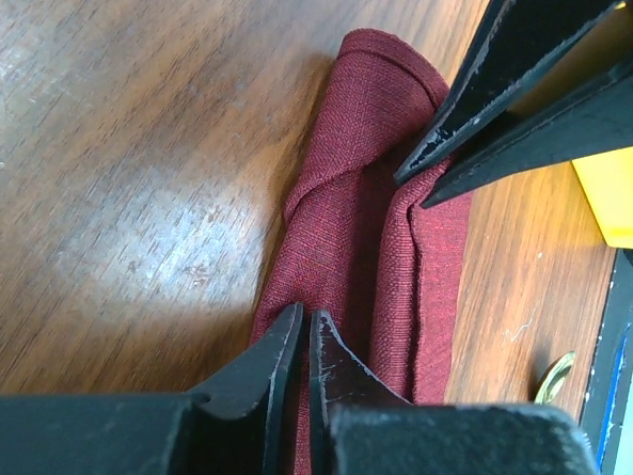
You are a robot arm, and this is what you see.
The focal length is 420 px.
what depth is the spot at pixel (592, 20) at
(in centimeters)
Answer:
7.1 centimeters
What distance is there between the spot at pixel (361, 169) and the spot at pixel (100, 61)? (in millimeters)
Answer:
87 millimeters
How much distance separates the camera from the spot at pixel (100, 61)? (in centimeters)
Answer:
11.4 centimeters
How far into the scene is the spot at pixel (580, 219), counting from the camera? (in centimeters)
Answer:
34.7 centimeters
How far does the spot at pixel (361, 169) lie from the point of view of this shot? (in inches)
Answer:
6.0 inches
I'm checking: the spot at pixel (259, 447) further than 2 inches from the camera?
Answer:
yep
